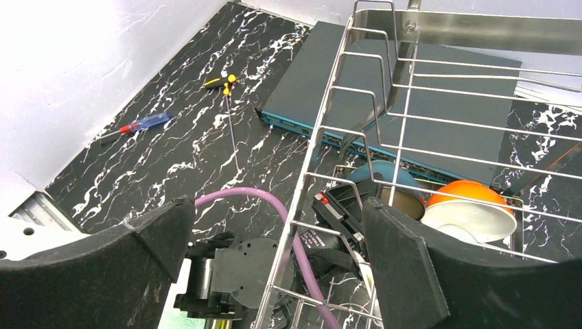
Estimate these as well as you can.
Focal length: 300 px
**Tell me the sideways offset of the white bowl at (473, 222) relative to the end effector. (Unit: cm)**
28.5 centimetres to the right

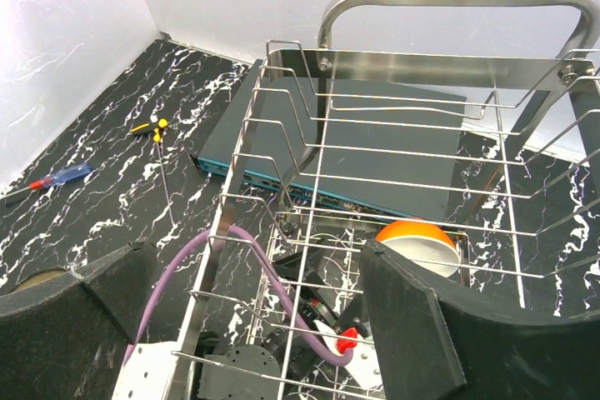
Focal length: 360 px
**Tell me the sideways offset of the rack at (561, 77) relative to the end effector. (Unit: cm)**
22.8 centimetres to the right

